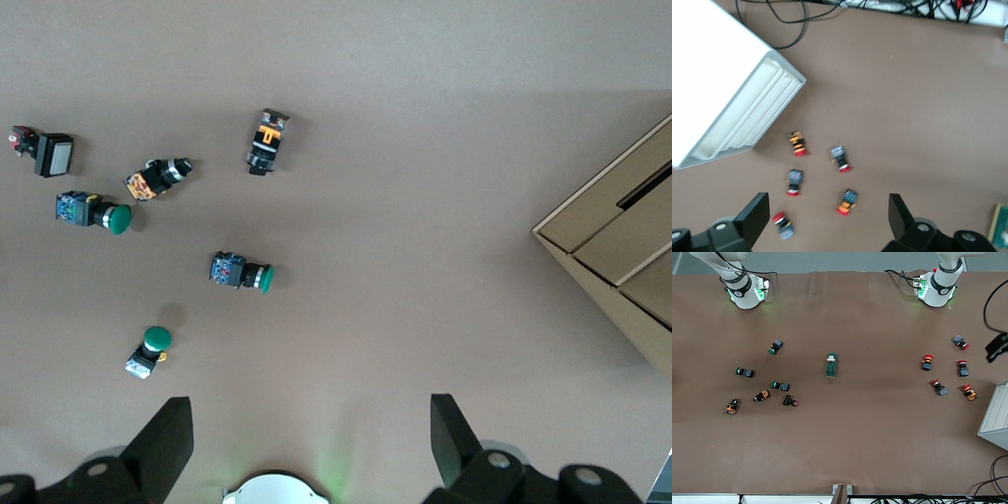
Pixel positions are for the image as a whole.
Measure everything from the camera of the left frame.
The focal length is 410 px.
Q1. Which way should I jog the tool to line it up with the green-capped push-buttons at (x=241, y=272), left or right? Use a full sentence.
A1. Measured against the claw, the green-capped push-buttons at (x=241, y=272) lies left.

Q2. Which way should I jog the tool to line it up with the box at (x=619, y=252), left or right? Use a full sentence.
A2. Measured against the claw, the box at (x=619, y=252) lies right.

Q3. Would the hand remain short of the box at (x=619, y=252) following a 140 mm forward move along its axis?
A3. yes

Q4. How far into the scene is the green-capped push-buttons at (x=241, y=272), counting from the camera? Use a full sentence.
A4. From the viewpoint of this photo, the green-capped push-buttons at (x=241, y=272) is 530 mm away.

